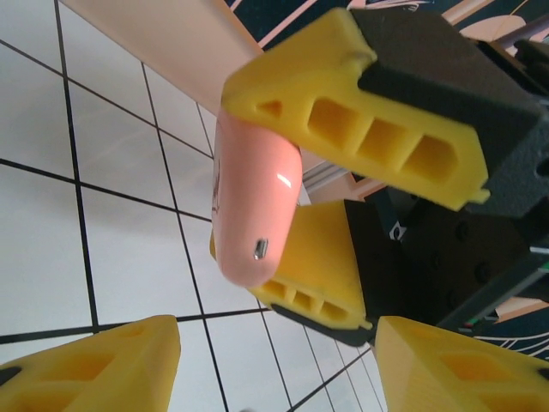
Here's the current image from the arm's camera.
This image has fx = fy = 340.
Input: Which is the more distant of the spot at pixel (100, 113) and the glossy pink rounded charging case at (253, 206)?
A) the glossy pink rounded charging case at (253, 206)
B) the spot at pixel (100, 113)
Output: B
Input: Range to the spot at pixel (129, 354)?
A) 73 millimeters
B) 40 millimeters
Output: A
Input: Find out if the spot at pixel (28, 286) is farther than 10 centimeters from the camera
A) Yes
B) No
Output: A
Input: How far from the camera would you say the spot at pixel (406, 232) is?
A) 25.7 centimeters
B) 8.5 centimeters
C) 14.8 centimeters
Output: C
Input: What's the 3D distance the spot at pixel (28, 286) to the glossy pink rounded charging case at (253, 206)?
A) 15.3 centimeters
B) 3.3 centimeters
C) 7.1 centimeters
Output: A
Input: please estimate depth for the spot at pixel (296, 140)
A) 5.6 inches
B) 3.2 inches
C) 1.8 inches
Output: B
